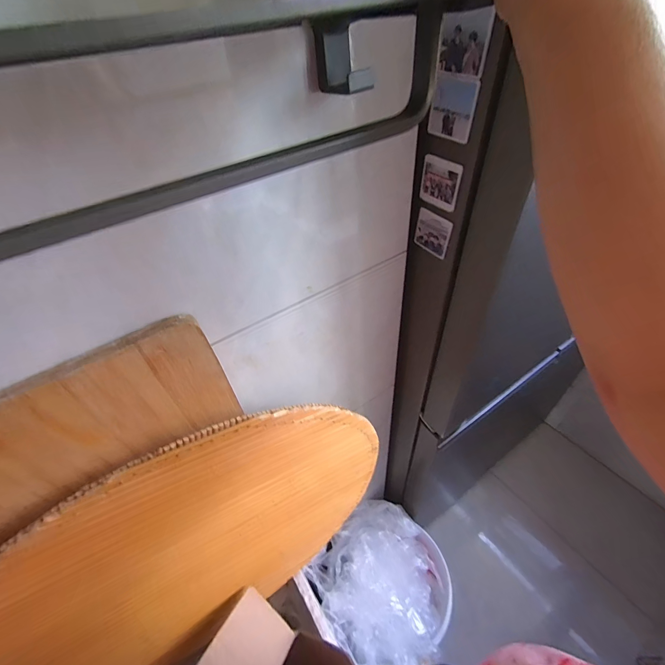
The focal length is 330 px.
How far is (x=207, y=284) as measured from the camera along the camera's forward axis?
30.5cm

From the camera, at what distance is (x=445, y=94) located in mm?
317

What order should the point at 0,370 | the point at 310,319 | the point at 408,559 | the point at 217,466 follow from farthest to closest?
1. the point at 408,559
2. the point at 310,319
3. the point at 217,466
4. the point at 0,370

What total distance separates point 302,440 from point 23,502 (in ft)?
0.88

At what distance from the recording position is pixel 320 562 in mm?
845

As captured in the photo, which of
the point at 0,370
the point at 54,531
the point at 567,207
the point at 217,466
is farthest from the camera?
the point at 217,466

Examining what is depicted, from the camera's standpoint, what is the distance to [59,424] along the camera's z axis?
0.898ft

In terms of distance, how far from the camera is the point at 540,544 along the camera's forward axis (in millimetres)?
1858

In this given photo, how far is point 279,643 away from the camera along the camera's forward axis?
1.795 ft

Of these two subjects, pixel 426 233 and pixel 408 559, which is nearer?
pixel 426 233

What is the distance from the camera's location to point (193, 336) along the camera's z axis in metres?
0.30

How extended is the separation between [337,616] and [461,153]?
897 millimetres

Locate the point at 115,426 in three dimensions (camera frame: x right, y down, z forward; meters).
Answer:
(-0.200, 0.086, 0.305)

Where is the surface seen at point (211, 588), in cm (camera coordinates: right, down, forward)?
(-19.5, 41.2, 53.5)

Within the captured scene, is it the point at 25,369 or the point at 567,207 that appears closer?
the point at 567,207

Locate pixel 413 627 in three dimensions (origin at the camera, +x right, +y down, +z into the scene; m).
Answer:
(0.183, 0.670, 0.755)

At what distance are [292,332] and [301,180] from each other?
17.0 cm

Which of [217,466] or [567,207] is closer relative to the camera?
[567,207]

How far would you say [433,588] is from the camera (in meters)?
0.83

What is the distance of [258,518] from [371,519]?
54.1 centimetres

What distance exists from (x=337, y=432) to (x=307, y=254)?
0.25 metres

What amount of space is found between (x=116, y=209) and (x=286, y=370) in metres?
0.26

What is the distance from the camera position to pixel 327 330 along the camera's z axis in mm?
440
